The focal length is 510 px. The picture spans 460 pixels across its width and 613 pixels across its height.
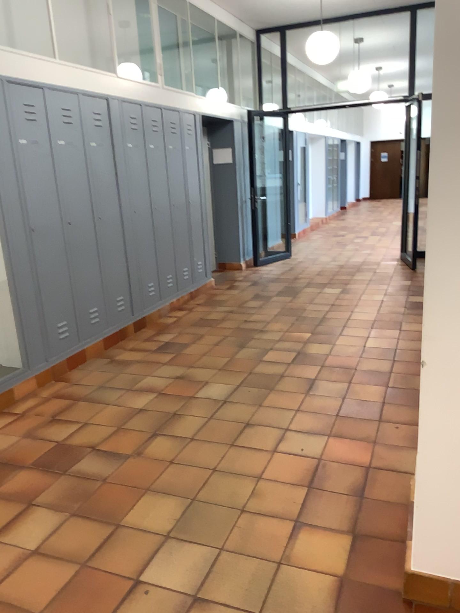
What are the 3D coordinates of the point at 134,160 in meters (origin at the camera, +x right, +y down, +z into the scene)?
(-0.91, -1.34, 4.88)

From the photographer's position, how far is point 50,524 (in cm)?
227

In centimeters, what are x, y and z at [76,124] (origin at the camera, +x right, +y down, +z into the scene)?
(-123, -142, 412)

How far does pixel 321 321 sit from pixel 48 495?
3.09 meters

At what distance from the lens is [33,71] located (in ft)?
12.0

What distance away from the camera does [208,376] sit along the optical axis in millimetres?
3807

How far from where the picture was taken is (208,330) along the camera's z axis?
4852 mm

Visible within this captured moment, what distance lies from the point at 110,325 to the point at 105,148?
62.5 inches

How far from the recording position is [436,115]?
4.96ft

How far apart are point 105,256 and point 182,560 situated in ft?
10.1

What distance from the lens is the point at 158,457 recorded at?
2.76m

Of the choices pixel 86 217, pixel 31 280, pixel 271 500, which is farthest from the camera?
pixel 86 217

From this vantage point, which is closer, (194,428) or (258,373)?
(194,428)

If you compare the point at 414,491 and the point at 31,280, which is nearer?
the point at 414,491

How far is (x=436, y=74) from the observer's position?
145 cm

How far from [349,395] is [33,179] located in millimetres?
2695

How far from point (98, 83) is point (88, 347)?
7.43ft

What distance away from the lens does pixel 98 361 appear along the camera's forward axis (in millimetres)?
4203

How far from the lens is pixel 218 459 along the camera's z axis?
2.70 m

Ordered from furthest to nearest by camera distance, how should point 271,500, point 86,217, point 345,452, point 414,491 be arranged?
point 86,217, point 345,452, point 271,500, point 414,491

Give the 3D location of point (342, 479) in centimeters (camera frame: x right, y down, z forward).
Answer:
(55, 87, 248)

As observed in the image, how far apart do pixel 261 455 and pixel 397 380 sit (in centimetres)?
131

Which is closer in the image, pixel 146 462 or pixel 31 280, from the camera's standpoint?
pixel 146 462
